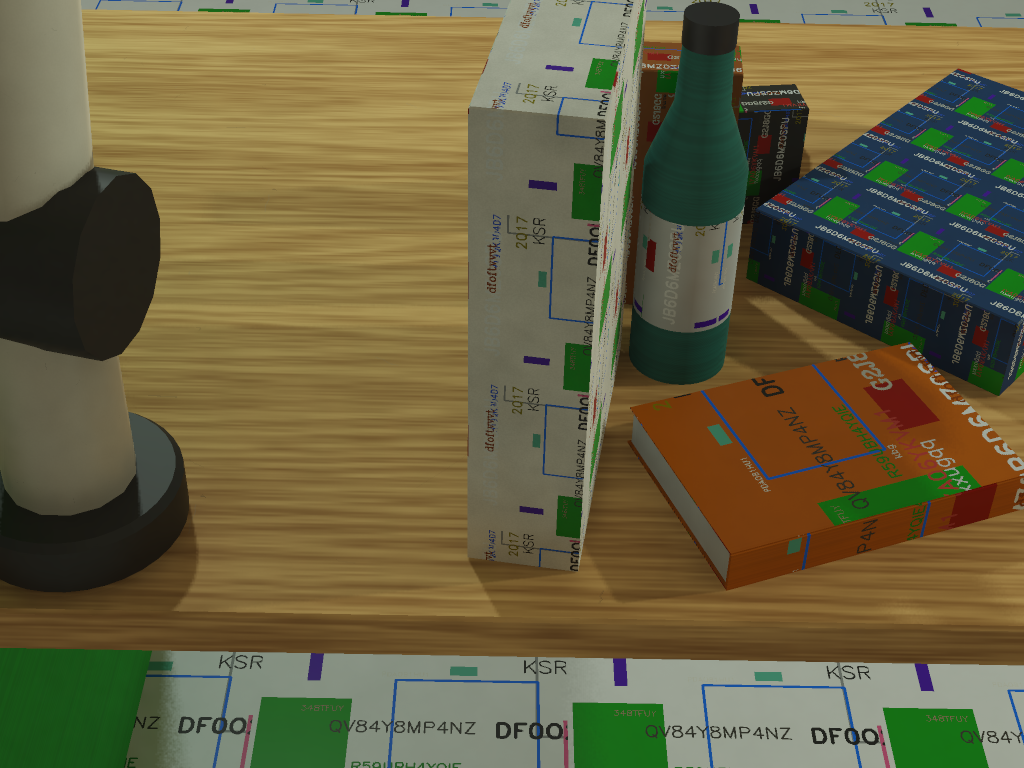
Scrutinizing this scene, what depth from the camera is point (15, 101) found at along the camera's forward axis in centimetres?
69.7

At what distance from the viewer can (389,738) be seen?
1.673m

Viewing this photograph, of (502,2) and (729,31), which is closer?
(729,31)

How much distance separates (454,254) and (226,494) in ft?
0.891

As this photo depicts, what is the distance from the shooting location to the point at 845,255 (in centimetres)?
100.4

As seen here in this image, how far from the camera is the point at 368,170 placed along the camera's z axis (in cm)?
117.1

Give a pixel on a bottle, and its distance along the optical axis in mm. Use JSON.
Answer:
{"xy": [691, 211], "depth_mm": 902}

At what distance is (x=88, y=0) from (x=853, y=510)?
2518mm

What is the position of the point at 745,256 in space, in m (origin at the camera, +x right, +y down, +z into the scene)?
(0.159, -0.087, 1.092)

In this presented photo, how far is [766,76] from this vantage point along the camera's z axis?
4.254 ft

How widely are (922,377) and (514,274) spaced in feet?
1.056

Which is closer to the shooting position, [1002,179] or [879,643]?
[879,643]

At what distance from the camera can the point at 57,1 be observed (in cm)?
69.0

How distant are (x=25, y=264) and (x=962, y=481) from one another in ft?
1.647

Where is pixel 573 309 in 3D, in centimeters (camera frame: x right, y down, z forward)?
(2.9, -3.5, 74.6)

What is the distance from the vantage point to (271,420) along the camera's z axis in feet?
3.105

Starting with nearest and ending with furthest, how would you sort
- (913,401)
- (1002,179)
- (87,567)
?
1. (87,567)
2. (913,401)
3. (1002,179)

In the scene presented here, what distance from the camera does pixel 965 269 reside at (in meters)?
0.985
